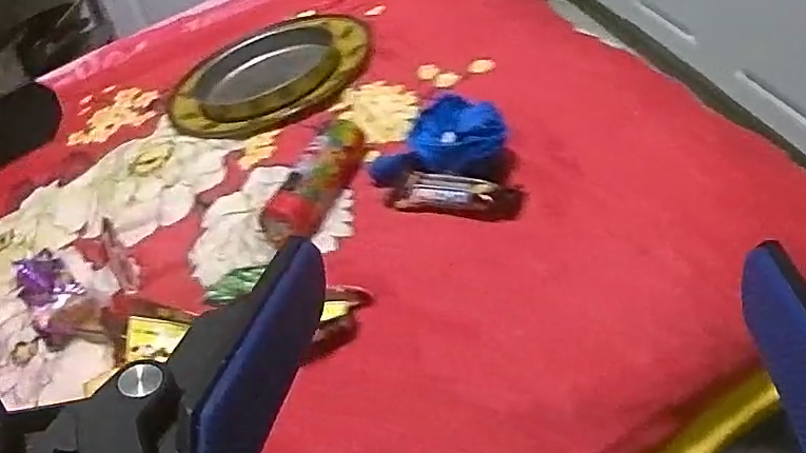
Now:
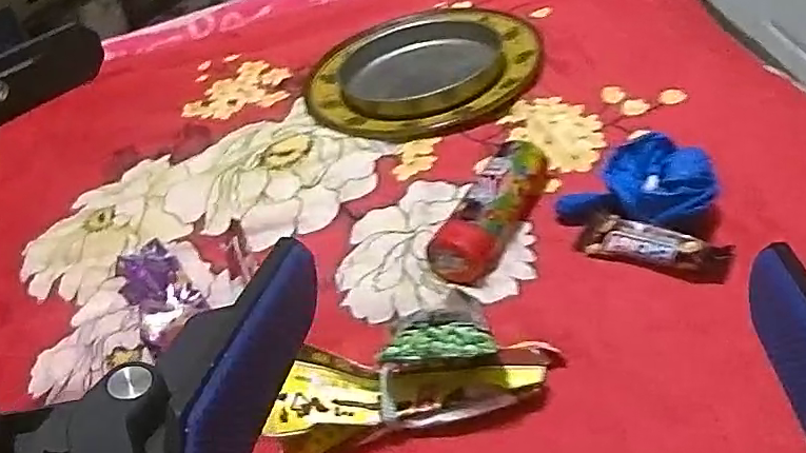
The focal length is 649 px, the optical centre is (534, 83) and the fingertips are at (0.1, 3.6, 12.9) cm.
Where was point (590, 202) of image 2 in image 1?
[396, 163]
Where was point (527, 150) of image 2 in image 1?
[343, 125]
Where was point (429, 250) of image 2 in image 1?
[262, 221]
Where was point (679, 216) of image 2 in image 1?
[470, 163]
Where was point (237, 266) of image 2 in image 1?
[107, 257]
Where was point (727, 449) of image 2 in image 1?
[515, 362]
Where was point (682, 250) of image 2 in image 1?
[474, 193]
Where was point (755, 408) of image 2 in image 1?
[541, 324]
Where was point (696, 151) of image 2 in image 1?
[484, 104]
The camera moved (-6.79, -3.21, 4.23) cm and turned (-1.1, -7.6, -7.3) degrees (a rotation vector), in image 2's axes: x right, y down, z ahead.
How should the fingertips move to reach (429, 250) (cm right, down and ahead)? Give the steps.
Same point in image 1: (262, 221)
Lens distortion: too large to triangulate
Depth by eye ≈ 33.7 cm
Right of the camera ≈ -5.6 cm
Down from the camera ≈ 9.0 cm
Offset = (right, down, depth) - fingertips = (-5.6, 9.0, 33.7) - (0.1, 3.6, 12.9) = (-5.7, 5.4, 20.8) cm
Between the fingers? no
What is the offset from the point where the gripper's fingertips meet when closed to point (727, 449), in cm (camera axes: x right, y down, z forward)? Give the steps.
Same point in image 1: (515, 362)
Lens distortion: too large to triangulate
Depth by eye ≈ 22.6 cm
Right of the camera ≈ 7.9 cm
Down from the camera ≈ 15.0 cm
Offset = (right, down, depth) - fingertips = (7.9, 15.0, 22.6) - (0.1, 3.6, 12.9) = (7.8, 11.4, 9.7) cm
Between the fingers? no
